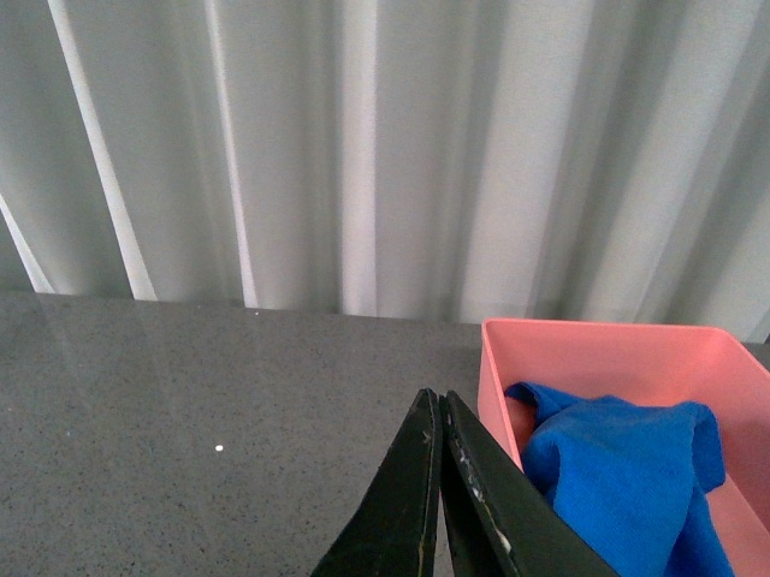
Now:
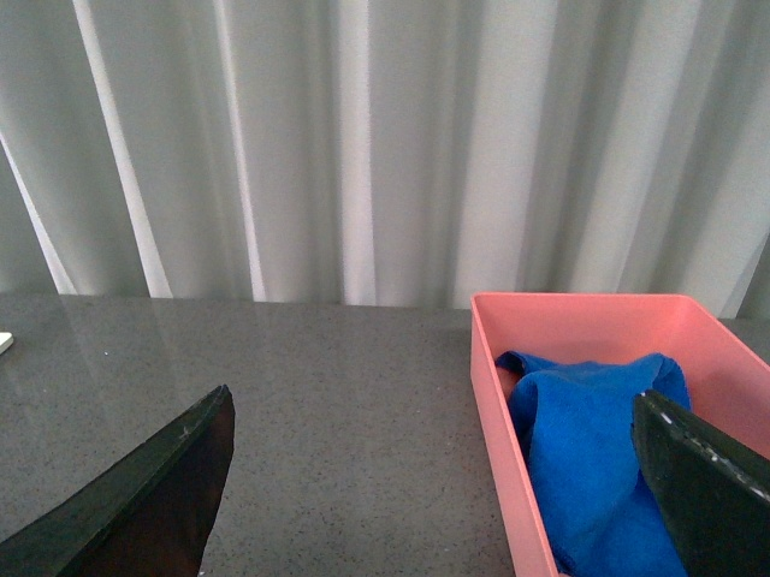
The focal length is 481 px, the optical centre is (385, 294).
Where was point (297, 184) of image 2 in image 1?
[293, 184]
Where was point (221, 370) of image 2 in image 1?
[205, 390]
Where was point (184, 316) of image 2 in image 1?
[168, 323]
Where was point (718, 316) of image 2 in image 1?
[746, 340]
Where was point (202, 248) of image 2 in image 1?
[189, 248]
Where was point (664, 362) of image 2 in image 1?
[699, 412]
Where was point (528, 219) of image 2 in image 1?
[547, 231]
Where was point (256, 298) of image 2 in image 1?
[247, 304]
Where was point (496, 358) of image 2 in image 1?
[506, 389]
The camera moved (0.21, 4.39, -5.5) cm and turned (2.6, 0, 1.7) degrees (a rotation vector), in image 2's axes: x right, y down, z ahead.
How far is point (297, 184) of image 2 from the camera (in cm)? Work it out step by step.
In image 1: (293, 184)
Lens distortion: small
Without the rotation = (293, 184) rotated by (-2.6, 0, -1.7) degrees = (291, 209)
Disparity in y = 209 - 184 = 25 px
Pixels from centre = 209 - 294 = -85 px
Depth = (focal length * move down - pixels from centre * move ahead) / disparity = (481 * 4.39 - (-85) * (-5.5)) / 25 = (2111.59 - 467.5) / 25 = 1644.09 / 25 = 65.8 cm
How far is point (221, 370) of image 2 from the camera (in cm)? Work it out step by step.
In image 1: (205, 390)
Lens distortion: small
Without the rotation = (205, 390) rotated by (-2.6, 0, -1.7) degrees = (206, 418)
Disparity in y = 418 - 370 = 48 px
Pixels from centre = 418 - 294 = 124 px
Depth = (focal length * move down - pixels from centre * move ahead) / disparity = (481 * 4.39 - 124 * (-5.5)) / 48 = (2111.59 - (-682)) / 48 = 2793.59 / 48 = 58.2 cm
